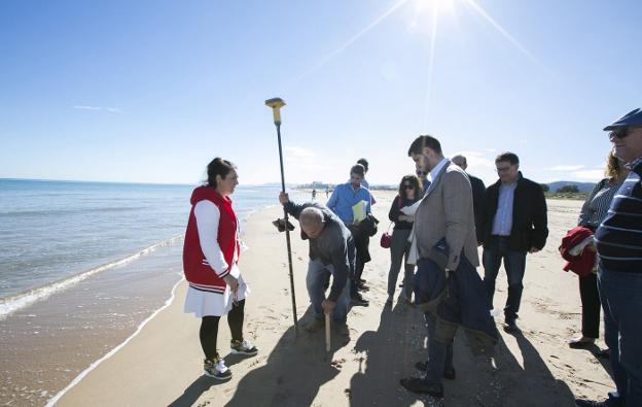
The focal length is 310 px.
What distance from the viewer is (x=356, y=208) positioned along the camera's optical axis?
4.98 metres

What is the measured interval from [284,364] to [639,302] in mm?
2797

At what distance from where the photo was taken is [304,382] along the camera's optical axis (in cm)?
279

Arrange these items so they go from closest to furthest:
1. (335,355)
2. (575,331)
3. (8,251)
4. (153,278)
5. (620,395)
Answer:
(620,395)
(335,355)
(575,331)
(153,278)
(8,251)

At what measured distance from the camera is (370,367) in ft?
9.96

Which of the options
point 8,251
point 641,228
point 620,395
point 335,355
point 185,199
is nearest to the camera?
point 641,228

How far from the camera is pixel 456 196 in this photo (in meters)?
2.36

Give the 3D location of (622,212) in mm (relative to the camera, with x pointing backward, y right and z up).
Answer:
(-1855, 1836, -56)

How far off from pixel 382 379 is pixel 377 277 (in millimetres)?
3298

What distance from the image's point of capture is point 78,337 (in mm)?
3850

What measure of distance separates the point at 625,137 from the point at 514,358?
2.37m

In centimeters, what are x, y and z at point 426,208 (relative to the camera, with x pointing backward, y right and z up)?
(-256, 88, -4)

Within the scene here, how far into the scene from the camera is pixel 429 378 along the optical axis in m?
2.57

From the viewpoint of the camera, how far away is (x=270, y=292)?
5.16 m

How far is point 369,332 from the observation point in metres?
3.77

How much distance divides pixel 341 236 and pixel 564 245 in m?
2.23

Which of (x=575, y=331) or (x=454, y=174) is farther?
(x=575, y=331)

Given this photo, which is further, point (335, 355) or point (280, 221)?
point (280, 221)

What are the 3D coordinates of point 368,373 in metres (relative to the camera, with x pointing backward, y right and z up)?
(-2.94, 0.46, -1.63)

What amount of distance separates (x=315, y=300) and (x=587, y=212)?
3.21 m

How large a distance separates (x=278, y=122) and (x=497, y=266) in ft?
11.0

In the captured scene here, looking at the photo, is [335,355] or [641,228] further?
[335,355]

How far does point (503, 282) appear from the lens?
5730 millimetres
